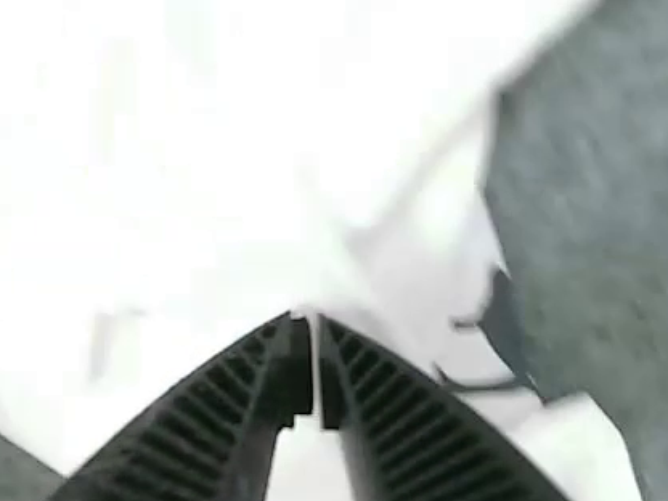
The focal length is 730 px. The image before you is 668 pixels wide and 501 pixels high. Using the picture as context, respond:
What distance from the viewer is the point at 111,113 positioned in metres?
0.151

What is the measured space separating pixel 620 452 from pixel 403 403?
102 mm

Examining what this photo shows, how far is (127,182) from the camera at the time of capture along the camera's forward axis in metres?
0.156

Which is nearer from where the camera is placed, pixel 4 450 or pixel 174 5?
pixel 174 5

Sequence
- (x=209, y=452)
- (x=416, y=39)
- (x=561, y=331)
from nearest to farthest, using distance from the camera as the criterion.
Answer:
(x=209, y=452)
(x=416, y=39)
(x=561, y=331)

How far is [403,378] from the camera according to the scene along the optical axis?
11.3 cm

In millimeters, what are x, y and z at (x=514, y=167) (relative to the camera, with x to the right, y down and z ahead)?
(38, -18, 153)

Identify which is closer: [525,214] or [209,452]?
[209,452]

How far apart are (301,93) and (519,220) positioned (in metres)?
0.055

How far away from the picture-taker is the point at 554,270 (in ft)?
0.536

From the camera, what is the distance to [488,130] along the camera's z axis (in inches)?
5.80

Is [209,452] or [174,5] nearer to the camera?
[209,452]

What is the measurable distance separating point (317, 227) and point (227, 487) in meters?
0.071

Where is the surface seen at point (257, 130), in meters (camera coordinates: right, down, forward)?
(-0.015, -0.024, 0.148)

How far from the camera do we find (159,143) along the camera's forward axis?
0.152 m

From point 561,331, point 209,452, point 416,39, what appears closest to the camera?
point 209,452

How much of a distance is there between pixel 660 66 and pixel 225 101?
3.42 inches

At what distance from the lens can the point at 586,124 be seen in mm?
148

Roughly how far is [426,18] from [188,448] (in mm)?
87

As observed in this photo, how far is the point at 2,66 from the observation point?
15.0cm

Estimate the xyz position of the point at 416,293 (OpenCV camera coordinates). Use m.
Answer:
(0.018, 0.009, 0.161)

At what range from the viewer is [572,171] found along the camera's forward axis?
0.153 m
